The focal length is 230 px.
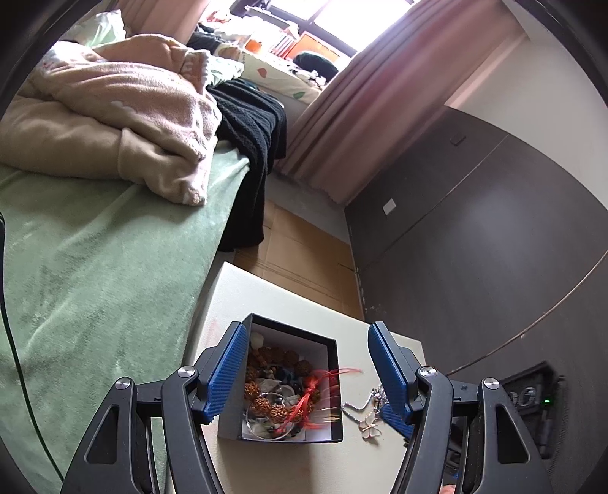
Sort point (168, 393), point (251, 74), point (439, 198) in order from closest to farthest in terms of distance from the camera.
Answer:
point (168, 393) < point (439, 198) < point (251, 74)

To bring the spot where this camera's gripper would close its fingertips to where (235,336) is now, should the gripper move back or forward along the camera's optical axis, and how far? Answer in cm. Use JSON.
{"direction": "back", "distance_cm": 2.7}

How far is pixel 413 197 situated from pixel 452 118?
660mm

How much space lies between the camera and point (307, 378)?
23.0 cm

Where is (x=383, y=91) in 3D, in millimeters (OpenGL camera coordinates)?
(481, 1068, -1092)

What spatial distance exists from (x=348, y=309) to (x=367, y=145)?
1059 mm

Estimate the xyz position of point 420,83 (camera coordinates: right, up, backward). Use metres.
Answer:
(0.720, 1.143, -1.011)

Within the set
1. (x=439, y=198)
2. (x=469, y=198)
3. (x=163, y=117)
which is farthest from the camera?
(x=439, y=198)

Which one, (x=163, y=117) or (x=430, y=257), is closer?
(x=163, y=117)

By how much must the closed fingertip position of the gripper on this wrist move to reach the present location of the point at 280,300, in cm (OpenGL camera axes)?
(-3.4, -1.5, -18.8)

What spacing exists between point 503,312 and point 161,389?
866mm

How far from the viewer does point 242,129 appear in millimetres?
509

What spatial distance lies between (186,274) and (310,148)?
4.541 ft

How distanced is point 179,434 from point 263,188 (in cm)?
74.6

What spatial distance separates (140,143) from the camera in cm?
22.7

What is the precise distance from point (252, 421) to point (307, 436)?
0.071 meters

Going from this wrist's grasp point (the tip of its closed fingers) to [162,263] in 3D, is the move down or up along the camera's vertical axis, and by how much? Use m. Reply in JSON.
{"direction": "up", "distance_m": 0.036}

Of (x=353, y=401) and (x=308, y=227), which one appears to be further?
(x=308, y=227)

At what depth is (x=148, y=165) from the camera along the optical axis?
9.53 inches

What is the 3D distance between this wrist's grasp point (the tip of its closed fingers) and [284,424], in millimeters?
124

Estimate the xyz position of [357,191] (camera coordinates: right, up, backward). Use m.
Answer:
(0.379, 0.540, -1.651)

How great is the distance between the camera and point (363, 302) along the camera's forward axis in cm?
120.1

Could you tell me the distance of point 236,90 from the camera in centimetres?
76.8

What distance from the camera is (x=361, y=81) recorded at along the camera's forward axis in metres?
1.039

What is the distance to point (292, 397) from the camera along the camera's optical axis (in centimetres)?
20.9

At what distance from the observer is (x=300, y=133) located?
130.8cm
